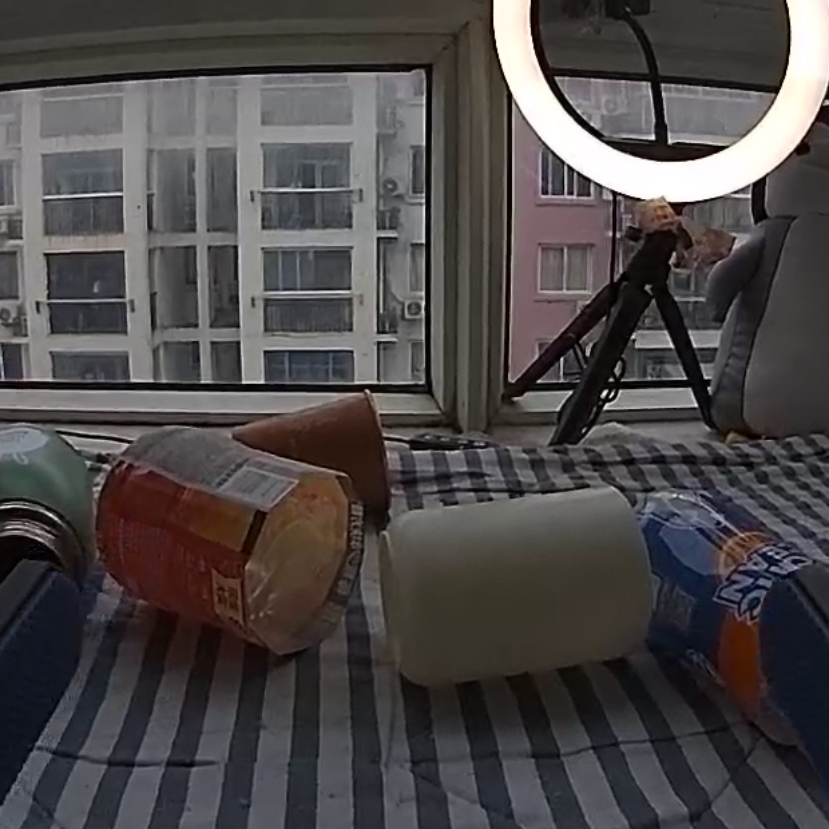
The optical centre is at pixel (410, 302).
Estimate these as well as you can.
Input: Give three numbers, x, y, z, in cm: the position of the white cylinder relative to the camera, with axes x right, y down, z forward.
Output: 4.0, 9.5, 29.9
